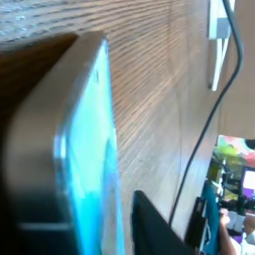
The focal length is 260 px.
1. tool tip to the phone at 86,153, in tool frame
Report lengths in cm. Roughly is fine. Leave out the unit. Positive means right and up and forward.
0, 4, -3
